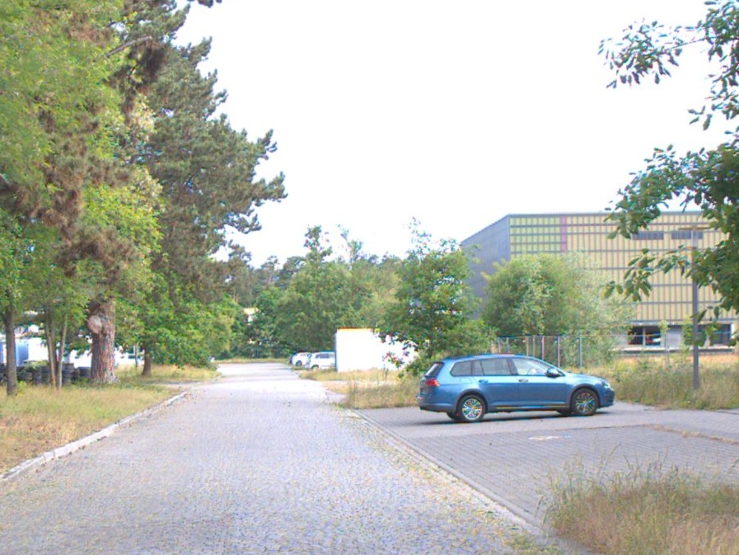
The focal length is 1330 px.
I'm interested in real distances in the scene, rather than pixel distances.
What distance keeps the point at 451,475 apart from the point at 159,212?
2749 cm

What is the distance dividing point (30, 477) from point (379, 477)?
5198 mm

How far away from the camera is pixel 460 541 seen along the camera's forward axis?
11.4 metres

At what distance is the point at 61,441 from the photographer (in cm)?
2400

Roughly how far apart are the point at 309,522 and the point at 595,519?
290cm

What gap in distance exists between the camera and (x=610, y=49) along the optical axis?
417 inches

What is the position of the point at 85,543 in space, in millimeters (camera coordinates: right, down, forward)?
(-2446, 2180, 11249)

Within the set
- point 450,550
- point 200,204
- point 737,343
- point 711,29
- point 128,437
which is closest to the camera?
point 711,29

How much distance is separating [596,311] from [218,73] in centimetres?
3091

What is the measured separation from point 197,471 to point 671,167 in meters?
9.56

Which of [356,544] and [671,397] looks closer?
[356,544]

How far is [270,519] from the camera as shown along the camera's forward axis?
12.6 m

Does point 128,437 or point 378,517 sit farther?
point 128,437

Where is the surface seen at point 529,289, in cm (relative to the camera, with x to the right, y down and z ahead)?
(928, 70, 7835)

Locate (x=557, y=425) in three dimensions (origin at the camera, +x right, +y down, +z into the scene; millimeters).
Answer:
(3882, 2938, 27766)

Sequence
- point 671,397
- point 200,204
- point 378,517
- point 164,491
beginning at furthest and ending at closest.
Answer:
point 200,204 → point 671,397 → point 164,491 → point 378,517

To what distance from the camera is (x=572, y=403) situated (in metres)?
30.9

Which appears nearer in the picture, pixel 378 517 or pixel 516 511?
pixel 378 517

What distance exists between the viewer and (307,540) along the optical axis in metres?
11.1

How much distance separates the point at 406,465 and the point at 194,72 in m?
35.7

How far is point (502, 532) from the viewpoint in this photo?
39.8 feet

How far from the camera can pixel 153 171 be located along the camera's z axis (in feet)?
160

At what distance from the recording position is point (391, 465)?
19.3m
